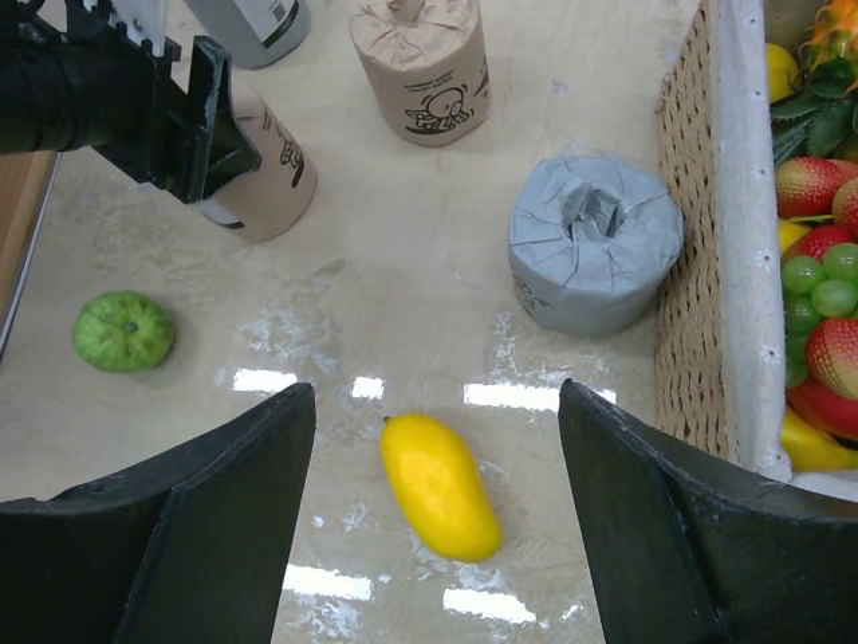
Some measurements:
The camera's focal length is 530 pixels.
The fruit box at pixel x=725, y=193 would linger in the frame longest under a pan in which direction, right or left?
Right
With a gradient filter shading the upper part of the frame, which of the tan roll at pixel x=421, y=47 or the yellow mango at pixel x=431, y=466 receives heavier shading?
The tan roll
